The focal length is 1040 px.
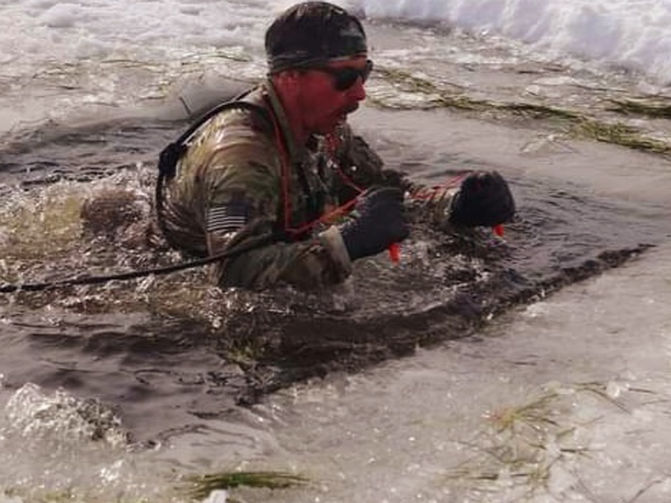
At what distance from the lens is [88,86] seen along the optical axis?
24.3ft

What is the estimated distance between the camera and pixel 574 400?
11.7ft

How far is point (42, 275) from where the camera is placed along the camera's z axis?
4.68m

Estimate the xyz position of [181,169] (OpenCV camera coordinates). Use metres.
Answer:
(-0.66, -0.35, 4.43)

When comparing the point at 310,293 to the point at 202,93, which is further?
the point at 202,93

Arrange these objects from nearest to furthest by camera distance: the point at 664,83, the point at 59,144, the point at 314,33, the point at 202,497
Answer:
the point at 202,497 → the point at 314,33 → the point at 59,144 → the point at 664,83

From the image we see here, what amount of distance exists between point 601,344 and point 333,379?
1057 mm

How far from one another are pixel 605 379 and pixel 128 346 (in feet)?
5.84

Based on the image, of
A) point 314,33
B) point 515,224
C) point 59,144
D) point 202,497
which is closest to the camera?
point 202,497

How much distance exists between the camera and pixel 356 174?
5223 mm

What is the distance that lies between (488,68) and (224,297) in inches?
172

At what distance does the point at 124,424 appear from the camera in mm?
3409

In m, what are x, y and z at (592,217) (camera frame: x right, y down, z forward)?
(1.33, -0.18, 5.46)

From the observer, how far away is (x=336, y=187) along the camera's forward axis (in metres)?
5.12

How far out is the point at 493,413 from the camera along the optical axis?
3.50 metres

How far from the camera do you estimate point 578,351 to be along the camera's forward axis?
396 centimetres

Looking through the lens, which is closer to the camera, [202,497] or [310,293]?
[202,497]

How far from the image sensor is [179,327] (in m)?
4.18

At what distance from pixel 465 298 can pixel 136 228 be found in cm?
162

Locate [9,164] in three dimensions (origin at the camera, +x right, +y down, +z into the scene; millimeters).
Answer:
(-1931, -517, 6033)

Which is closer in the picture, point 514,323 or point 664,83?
point 514,323

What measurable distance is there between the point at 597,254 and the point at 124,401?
8.06 ft

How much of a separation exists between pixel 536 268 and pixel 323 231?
101cm
